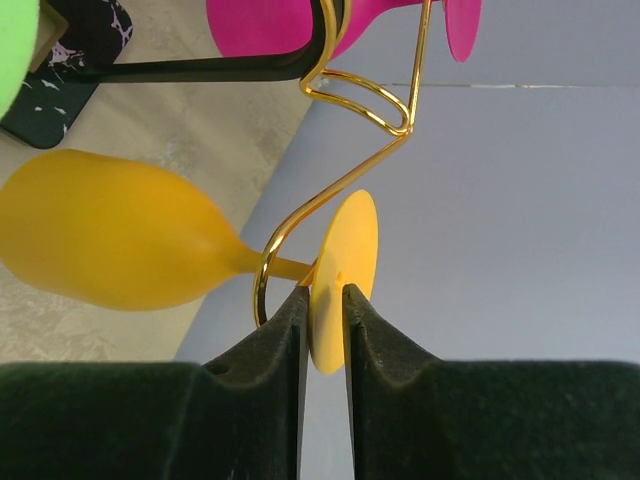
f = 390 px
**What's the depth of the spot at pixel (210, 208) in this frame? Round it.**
Approx. 20 centimetres

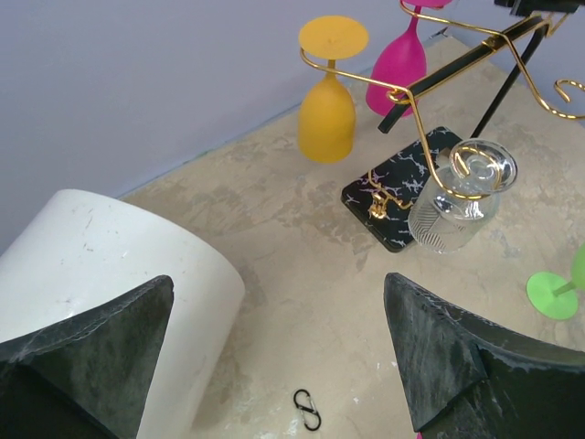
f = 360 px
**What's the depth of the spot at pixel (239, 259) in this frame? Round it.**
Approx. 56 centimetres

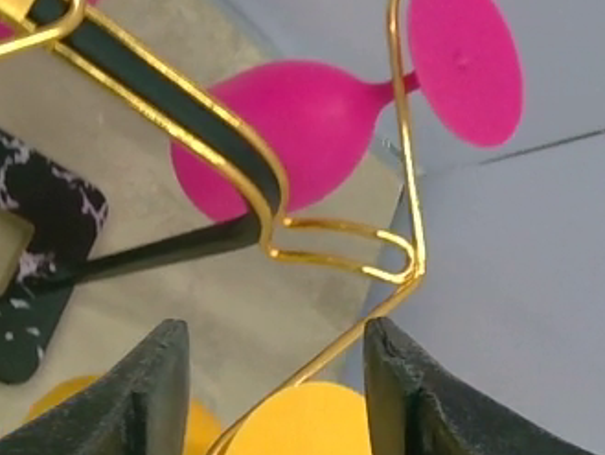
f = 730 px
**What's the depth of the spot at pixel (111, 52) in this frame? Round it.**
Approx. 21 centimetres

